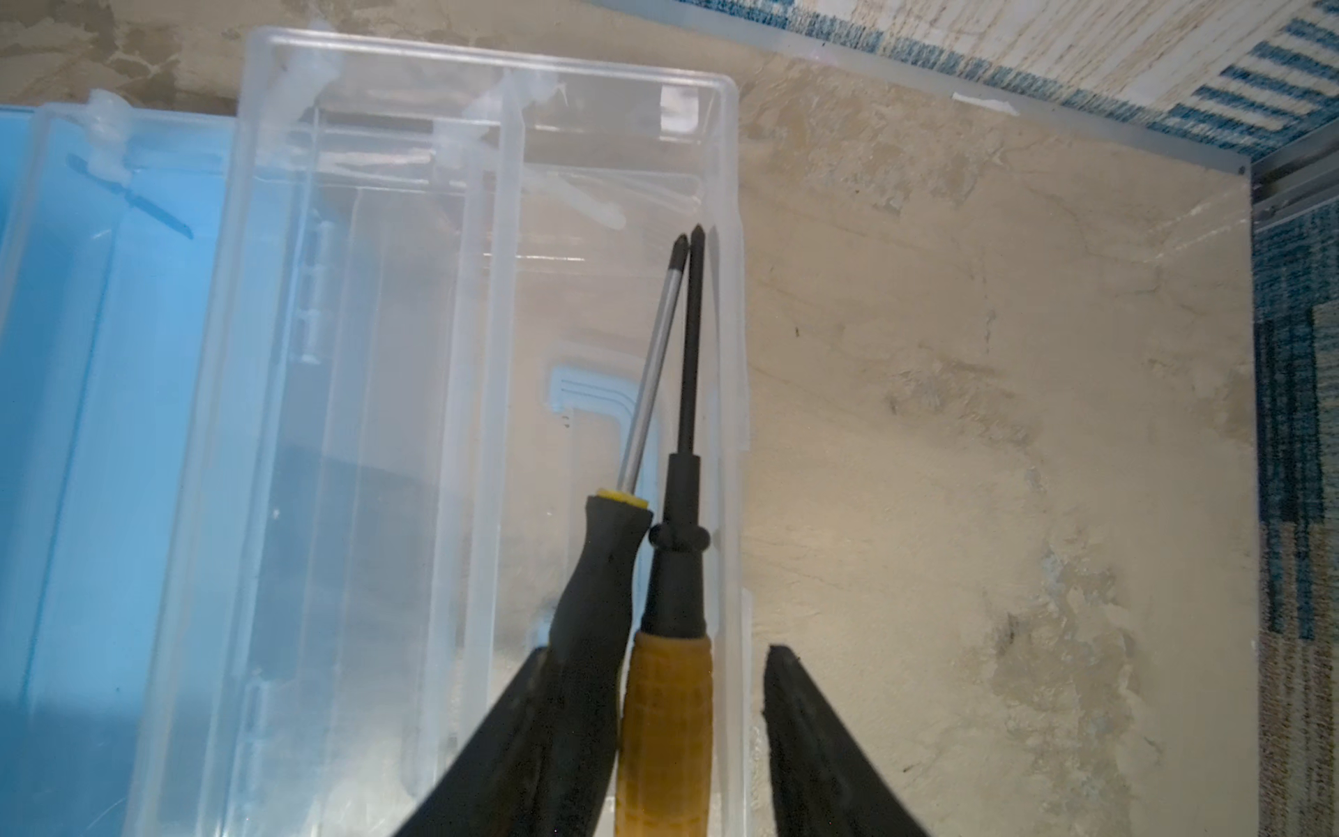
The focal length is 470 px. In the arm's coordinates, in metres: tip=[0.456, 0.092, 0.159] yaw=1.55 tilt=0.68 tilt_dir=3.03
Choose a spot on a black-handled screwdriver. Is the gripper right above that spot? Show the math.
Black-handled screwdriver: pixel (593, 579)
Where the gripper would land: (652, 660)
Gap right in the image ≈ -0.014 m
Gap up in the image ≈ 0.017 m
Image right, in the arm's axes = (cos(yaw), sin(yaw)) = (cos(1.55), sin(1.55)) = (0.021, 1.000)
Image up, in the arm's axes = (-sin(yaw), cos(yaw)) = (-1.000, 0.021)
Move = gap right × image right + gap up × image up = -0.014 × (0.021, 1.000) + 0.017 × (-1.000, 0.021) = (-0.017, -0.014) m
New position = tip + move = (0.456, 0.092) + (-0.017, -0.014) = (0.439, 0.078) m
Length of the move = √((-0.017)² + (-0.014)²) = 0.022 m
Lined up (within 0.02 m)? 0.022 ≥ 0.02, so no
